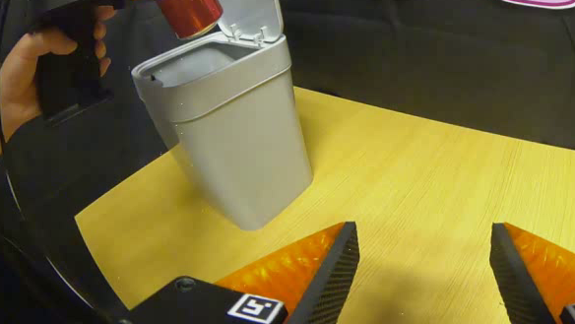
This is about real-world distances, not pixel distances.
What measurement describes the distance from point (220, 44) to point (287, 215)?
35.9 centimetres

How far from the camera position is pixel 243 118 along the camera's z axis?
431mm

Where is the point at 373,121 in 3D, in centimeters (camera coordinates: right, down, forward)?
(19.8, -10.6, 69.9)

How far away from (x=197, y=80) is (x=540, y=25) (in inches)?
19.89

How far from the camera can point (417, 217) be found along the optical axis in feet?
1.527

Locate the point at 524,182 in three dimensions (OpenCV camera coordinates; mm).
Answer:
(400, 60, 434)

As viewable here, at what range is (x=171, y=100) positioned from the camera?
0.371 m

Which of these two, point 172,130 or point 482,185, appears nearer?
point 172,130

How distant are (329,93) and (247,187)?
43.1 centimetres

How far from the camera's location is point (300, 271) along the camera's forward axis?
12.2 centimetres

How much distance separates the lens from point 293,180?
0.560 m

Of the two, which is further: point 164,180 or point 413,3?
point 164,180

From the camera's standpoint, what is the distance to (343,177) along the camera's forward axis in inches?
23.06

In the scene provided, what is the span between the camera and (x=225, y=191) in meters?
0.473

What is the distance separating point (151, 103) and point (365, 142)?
436 mm

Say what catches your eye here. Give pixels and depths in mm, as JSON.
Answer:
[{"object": "pale wooden tabletop", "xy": [453, 184], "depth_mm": 490}, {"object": "black cloth wall", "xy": [532, 56], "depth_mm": 366}]

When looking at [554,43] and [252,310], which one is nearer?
[252,310]

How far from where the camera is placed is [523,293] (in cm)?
7.7
